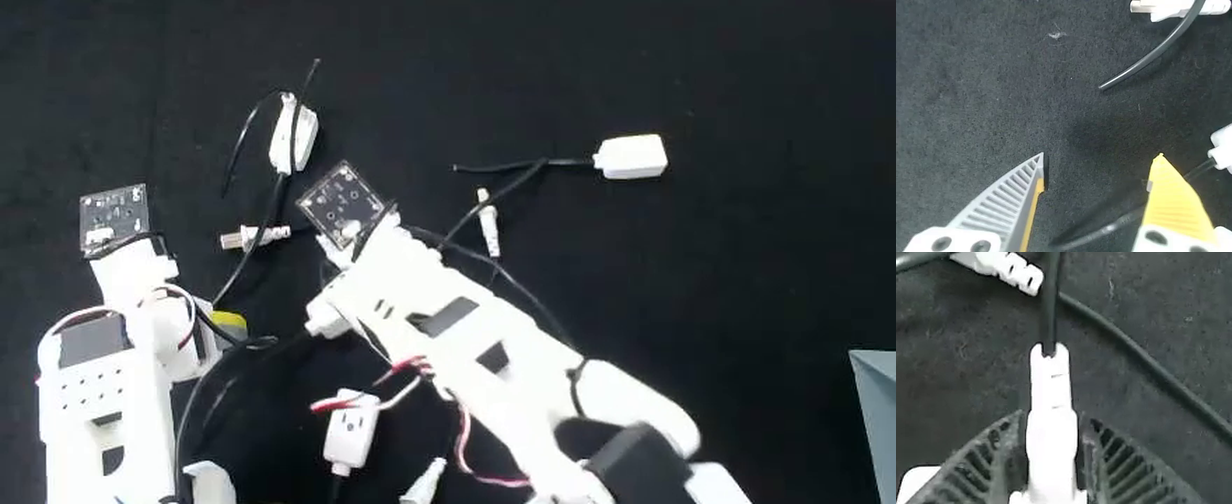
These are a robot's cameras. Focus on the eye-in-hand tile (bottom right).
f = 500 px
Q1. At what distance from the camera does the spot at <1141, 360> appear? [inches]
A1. 6.5 in or so.

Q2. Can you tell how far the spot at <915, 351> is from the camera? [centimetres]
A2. I'd say 16.3 cm.

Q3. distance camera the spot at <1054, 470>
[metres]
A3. Estimated at 0.121 m.

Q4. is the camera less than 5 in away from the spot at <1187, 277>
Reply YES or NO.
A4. NO.

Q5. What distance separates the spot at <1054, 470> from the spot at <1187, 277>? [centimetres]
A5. Roughly 9.1 cm in a straight line.

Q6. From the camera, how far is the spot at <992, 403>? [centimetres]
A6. Maybe 15.9 cm.

